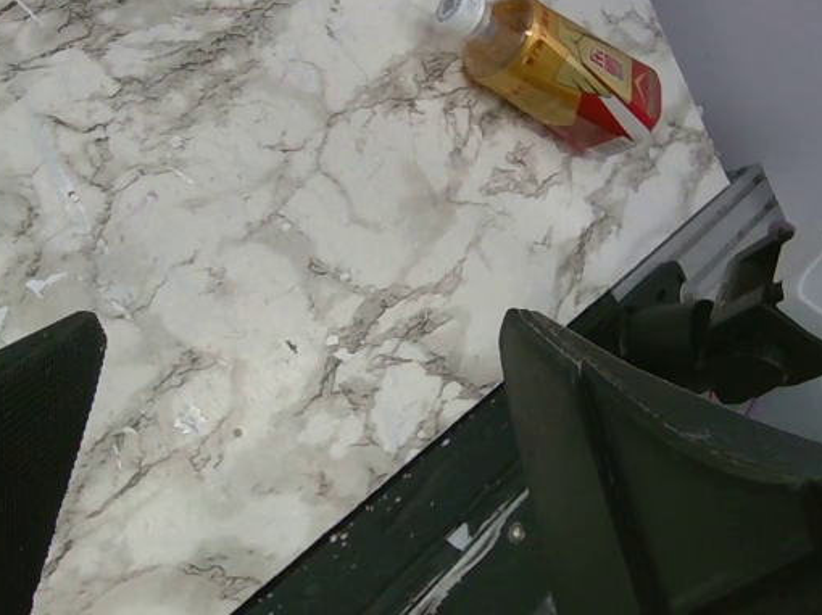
what sideways direction should the bottle at pixel 561,74 move in to be centred in the image horizontally?
[A] left
[B] right
[A]
Please say whether the bottle at pixel 561,74 is narrow enough for gripper fingers that open to 2.9 centimetres.
[A] No
[B] Yes
[A]
